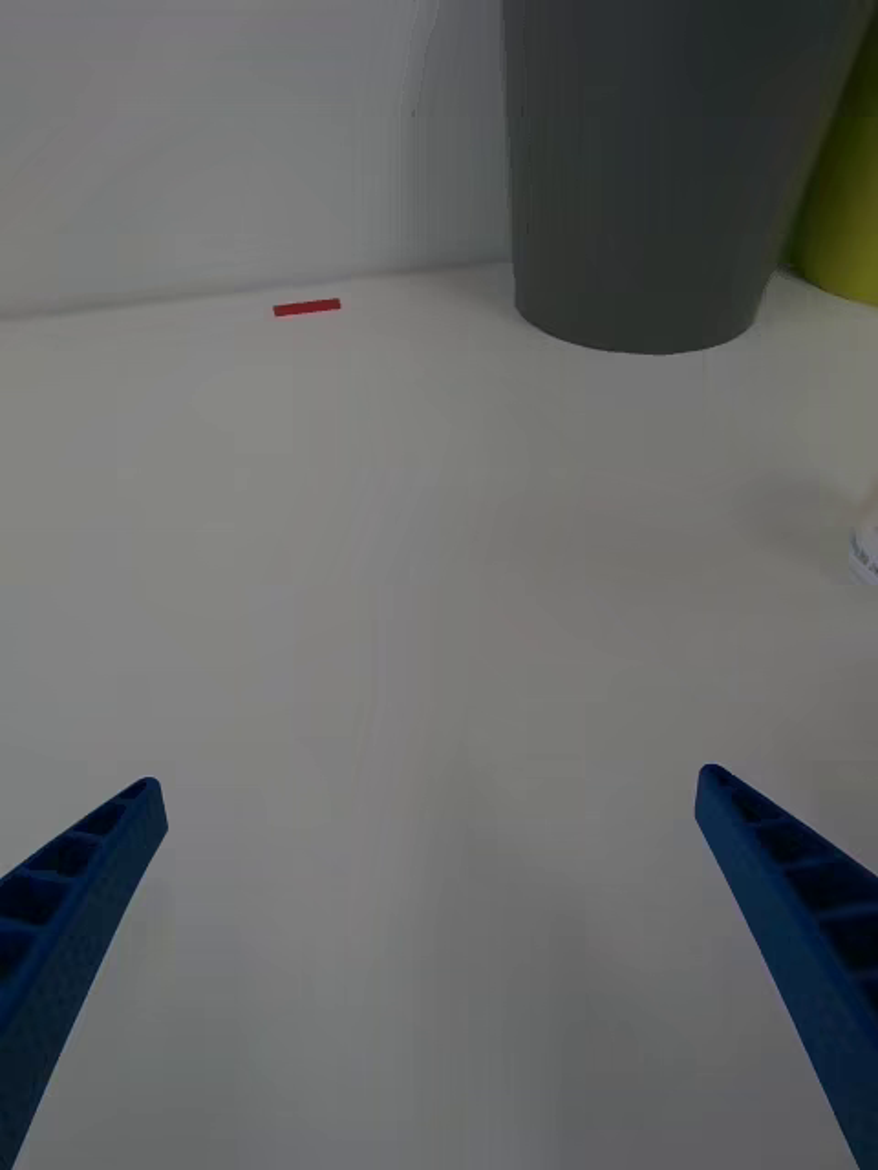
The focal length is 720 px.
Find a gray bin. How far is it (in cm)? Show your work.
Position in the image: (648, 176)
Edge pixels: (511, 176), (807, 176)
Apparent size = 807 - 511 = 296 px
True size ≈ 15.9 cm
Depth = focal length × true size / apparent size = 720 × 15.9 / 296 = 38.7 cm
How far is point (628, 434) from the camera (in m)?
0.363
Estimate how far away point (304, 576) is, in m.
0.289
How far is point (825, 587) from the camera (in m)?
0.278
